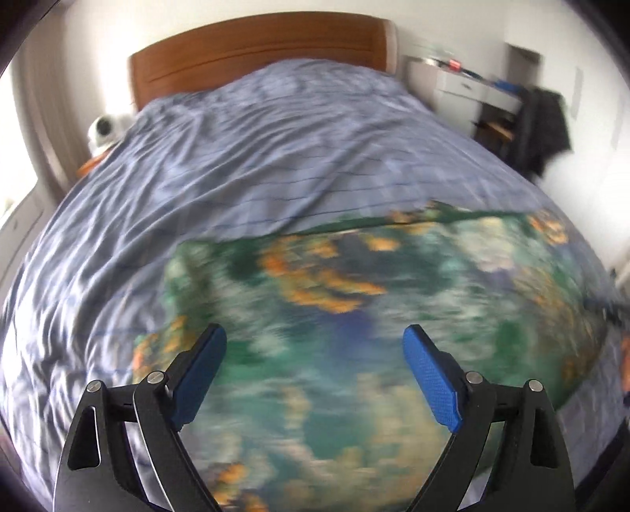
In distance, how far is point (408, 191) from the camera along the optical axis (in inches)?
15.04

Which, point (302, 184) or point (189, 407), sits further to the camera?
point (302, 184)

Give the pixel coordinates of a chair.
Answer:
(543, 126)

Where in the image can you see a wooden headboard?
(259, 47)

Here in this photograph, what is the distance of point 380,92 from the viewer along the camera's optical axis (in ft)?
3.160

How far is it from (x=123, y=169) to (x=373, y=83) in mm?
1185

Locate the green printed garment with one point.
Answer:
(354,354)

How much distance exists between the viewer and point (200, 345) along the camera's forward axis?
86 mm

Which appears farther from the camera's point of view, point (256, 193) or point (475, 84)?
point (475, 84)

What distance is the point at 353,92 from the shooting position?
3.187 ft

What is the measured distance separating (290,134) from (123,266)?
52.2cm

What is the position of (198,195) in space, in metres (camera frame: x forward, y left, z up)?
(0.373, 0.197, 0.113)

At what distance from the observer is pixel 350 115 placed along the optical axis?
0.740 meters

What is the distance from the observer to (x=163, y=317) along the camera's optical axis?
22.1 cm

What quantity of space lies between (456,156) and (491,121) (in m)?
1.709

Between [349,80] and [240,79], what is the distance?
2.012 feet

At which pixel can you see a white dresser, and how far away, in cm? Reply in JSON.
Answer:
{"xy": [472, 94], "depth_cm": 108.1}

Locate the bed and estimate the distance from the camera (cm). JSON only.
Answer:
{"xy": [256, 157], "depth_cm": 48.0}

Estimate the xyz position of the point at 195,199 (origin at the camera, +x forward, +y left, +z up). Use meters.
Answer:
(0.345, 0.187, 0.099)

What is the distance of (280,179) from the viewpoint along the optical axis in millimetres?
402

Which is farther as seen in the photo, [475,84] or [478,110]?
[478,110]

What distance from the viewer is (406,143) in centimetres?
54.7
